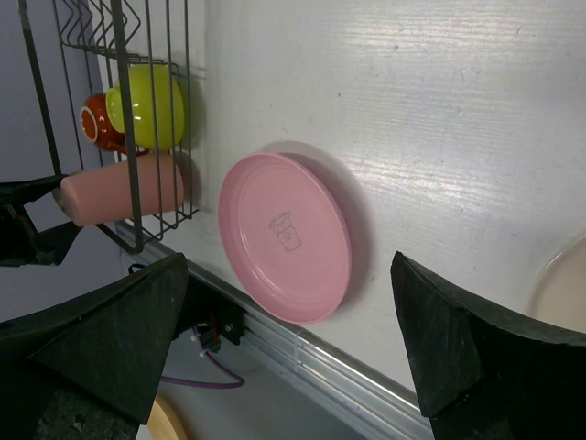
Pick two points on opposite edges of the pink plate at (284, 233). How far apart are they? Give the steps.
Actual size ≈ 19.4 cm
Edge pixels: (244, 157), (324, 317)
Apparent size = sqrt((324 - 244)^2 + (317 - 157)^2) = 179 px
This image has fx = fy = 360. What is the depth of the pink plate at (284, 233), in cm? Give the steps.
Depth = focal length * actual size / apparent size = 360 * 19.4 / 179 = 39.0 cm
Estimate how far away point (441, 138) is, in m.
0.28
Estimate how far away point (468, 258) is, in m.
0.29
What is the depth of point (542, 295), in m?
0.26
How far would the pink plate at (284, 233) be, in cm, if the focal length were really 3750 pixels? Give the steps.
Depth = focal length * actual size / apparent size = 3750 * 19.4 / 179 = 406.4 cm
